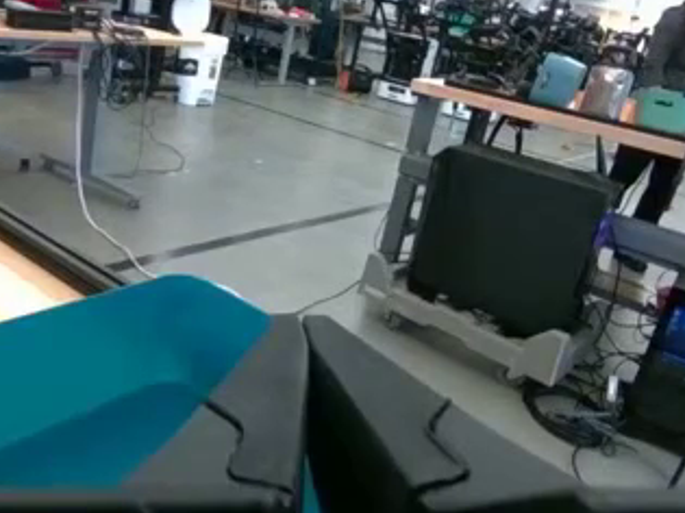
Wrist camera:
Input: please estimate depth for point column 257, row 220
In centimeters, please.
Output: Around 330.9 centimeters.
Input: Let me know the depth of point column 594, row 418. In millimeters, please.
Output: I'd say 2304 millimeters.
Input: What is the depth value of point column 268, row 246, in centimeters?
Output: Close to 304.3 centimeters.
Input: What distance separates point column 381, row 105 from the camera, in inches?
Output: The depth is 241.5 inches.
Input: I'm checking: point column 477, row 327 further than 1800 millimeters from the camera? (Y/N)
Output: Y.
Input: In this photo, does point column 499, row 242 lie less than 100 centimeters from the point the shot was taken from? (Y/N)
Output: N.
